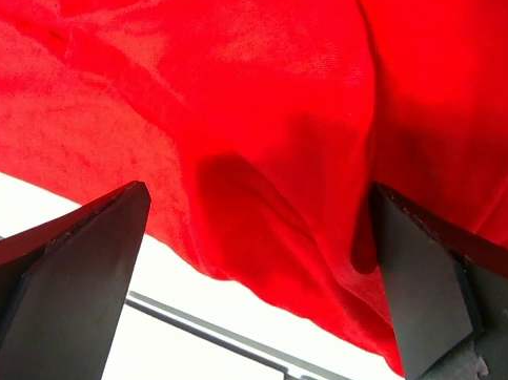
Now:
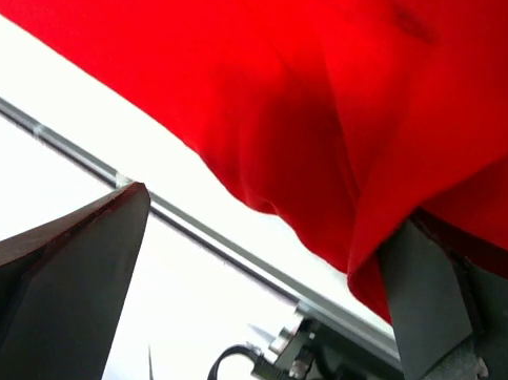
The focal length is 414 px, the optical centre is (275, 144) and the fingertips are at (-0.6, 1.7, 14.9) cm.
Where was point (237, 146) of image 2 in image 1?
[187, 224]
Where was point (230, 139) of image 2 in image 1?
[182, 220]
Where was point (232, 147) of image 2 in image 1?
[185, 226]
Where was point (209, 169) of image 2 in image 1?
[174, 252]
